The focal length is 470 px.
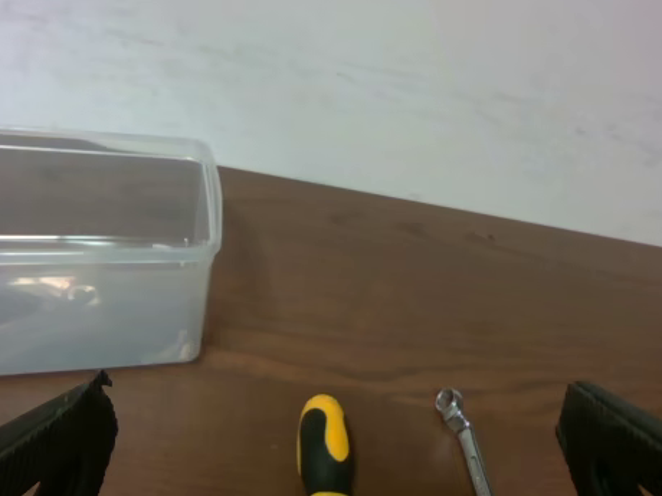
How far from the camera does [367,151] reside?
59.0cm

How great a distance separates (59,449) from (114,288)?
0.660 ft

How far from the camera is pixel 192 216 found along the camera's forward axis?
0.419m

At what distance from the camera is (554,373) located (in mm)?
378

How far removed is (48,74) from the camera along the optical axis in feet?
1.851

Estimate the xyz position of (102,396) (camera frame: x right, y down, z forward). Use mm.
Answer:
(-45, 29, 92)

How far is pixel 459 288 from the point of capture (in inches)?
18.22

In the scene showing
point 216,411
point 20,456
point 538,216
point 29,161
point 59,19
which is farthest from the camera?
point 538,216

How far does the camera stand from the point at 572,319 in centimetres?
44.9

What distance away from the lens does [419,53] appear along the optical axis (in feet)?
1.727

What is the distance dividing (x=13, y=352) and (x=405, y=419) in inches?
9.67

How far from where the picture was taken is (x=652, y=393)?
1.233 feet

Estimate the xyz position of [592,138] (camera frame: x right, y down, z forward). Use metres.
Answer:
(0.319, -0.133, 0.565)

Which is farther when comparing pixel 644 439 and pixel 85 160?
pixel 85 160

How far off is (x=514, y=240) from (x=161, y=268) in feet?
1.478

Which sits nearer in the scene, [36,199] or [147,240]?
[36,199]

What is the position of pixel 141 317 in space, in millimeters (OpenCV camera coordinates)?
(-114, 42, 281)

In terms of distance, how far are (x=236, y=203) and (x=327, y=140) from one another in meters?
0.142

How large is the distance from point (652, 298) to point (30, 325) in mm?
582

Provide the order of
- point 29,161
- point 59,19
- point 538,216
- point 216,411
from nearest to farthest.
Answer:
point 216,411, point 29,161, point 59,19, point 538,216

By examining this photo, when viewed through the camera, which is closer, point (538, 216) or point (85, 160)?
point (85, 160)

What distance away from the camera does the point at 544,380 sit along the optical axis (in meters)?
0.369

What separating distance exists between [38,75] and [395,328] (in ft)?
1.725
